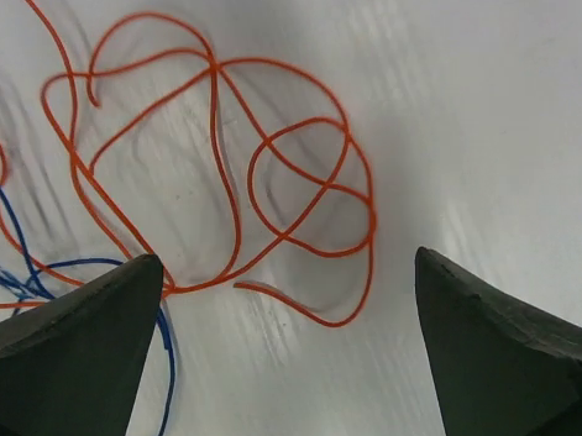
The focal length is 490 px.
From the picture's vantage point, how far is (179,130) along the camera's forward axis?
0.189 m

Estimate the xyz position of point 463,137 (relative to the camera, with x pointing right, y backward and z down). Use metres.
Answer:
(0.062, -0.173, -0.029)

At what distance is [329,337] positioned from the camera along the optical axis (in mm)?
195

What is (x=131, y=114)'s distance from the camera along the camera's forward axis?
0.191 meters

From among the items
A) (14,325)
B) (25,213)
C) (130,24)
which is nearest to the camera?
(14,325)

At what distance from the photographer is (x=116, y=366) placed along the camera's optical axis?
11.5 cm

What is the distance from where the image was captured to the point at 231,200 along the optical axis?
0.626 feet

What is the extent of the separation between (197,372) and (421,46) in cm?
15.6

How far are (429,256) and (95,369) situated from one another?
8.8 centimetres

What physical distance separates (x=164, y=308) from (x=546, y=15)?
181mm

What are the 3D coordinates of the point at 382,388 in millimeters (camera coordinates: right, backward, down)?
(36, -195, 68)

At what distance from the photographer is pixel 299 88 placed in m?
0.179

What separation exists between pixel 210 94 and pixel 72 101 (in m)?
0.057

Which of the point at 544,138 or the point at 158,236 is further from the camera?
the point at 158,236

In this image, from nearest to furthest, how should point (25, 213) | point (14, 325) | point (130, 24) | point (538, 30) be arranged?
point (14, 325), point (538, 30), point (130, 24), point (25, 213)

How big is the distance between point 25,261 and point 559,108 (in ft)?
0.719

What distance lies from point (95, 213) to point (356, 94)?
11.5 centimetres

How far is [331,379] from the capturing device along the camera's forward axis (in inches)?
7.79

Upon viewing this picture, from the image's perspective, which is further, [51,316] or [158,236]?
[158,236]

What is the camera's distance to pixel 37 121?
198 millimetres

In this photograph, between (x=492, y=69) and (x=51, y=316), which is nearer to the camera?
(x=51, y=316)

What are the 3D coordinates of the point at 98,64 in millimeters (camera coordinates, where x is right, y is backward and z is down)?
(-75, -190, -60)

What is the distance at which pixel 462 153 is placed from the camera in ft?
0.572
